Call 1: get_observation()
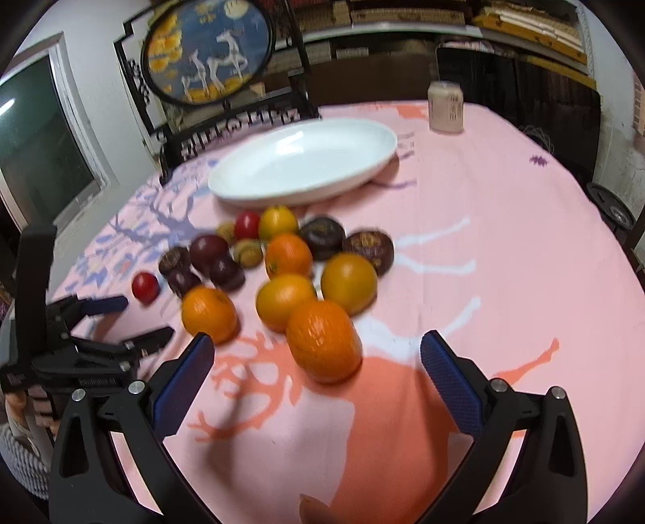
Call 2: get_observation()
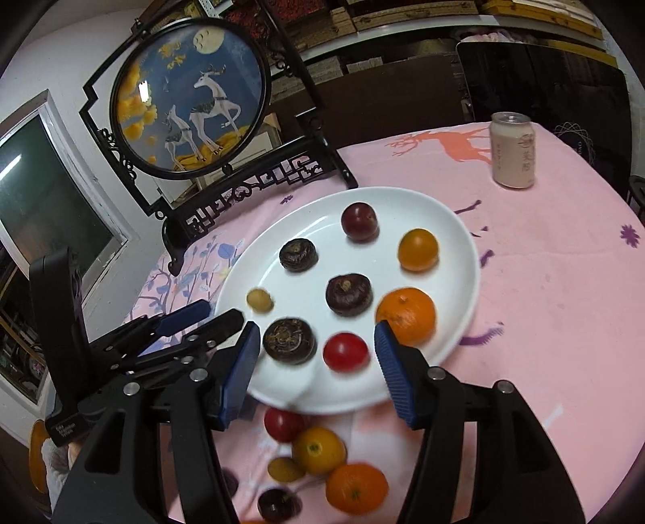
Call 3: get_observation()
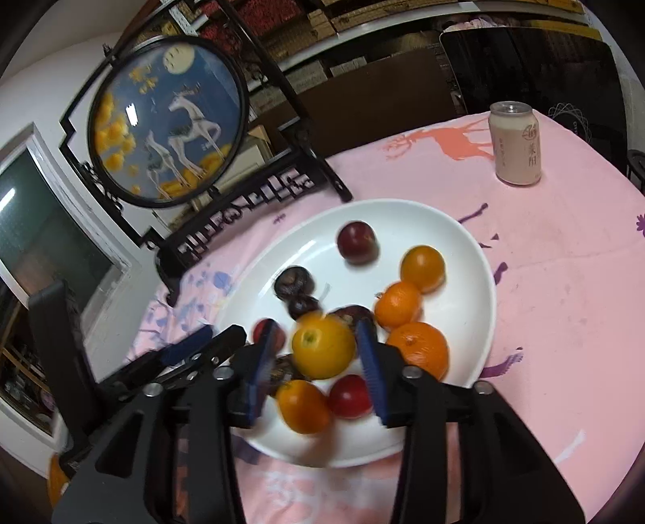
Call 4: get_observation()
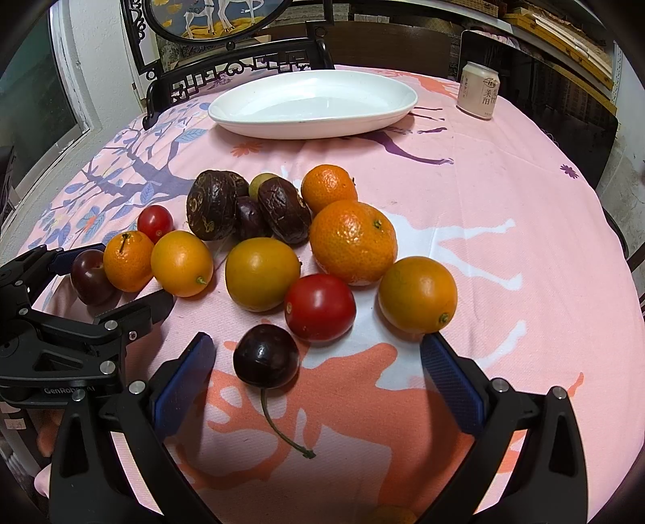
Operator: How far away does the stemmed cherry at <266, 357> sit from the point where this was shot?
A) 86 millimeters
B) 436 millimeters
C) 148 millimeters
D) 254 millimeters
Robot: A)
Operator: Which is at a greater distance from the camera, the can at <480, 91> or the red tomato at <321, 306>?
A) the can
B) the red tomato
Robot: A)
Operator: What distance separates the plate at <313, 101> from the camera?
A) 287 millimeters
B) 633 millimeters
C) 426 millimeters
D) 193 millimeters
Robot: A)
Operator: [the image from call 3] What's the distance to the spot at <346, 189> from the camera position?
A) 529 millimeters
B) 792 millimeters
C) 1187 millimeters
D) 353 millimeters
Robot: D)
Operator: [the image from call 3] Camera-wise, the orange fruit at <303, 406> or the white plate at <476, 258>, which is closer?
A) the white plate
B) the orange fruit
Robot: B)
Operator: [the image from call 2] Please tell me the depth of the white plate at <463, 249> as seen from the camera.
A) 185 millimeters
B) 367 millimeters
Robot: A)
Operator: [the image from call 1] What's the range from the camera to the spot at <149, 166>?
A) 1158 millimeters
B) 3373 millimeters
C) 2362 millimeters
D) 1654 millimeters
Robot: A)
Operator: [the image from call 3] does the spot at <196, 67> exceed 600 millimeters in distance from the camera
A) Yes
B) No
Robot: B)
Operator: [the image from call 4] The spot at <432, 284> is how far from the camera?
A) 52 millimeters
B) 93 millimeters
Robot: B)
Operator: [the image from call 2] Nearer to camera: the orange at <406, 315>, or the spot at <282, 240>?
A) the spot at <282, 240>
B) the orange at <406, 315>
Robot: B)
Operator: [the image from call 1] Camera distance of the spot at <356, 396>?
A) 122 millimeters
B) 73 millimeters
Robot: A)
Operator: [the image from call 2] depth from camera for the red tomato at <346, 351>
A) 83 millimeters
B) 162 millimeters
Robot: B)
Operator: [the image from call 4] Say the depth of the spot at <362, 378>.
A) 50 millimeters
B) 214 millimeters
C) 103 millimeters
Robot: C)
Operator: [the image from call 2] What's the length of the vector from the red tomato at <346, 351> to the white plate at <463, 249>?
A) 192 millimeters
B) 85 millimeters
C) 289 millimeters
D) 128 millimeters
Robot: D)
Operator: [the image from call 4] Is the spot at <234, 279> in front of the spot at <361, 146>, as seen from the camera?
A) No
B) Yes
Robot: B)
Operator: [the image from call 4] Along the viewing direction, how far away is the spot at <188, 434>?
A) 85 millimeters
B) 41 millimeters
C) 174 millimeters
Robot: A)
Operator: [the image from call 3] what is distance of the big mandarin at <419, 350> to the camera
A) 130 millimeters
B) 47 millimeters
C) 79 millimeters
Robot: A)
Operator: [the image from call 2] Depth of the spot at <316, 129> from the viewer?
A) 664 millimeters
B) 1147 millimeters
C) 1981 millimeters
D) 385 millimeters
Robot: D)
